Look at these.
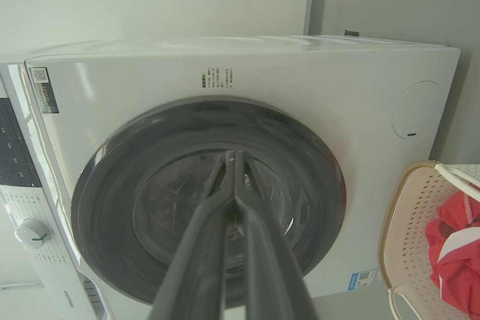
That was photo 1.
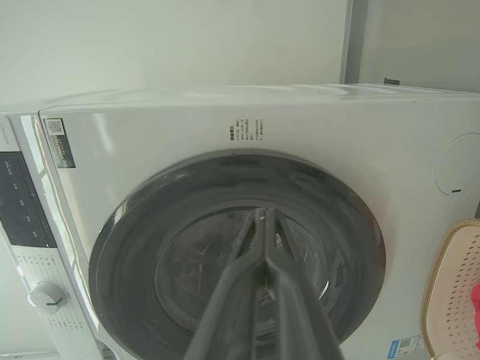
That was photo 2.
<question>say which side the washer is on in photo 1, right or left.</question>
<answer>left</answer>
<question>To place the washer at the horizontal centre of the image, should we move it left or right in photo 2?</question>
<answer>right</answer>
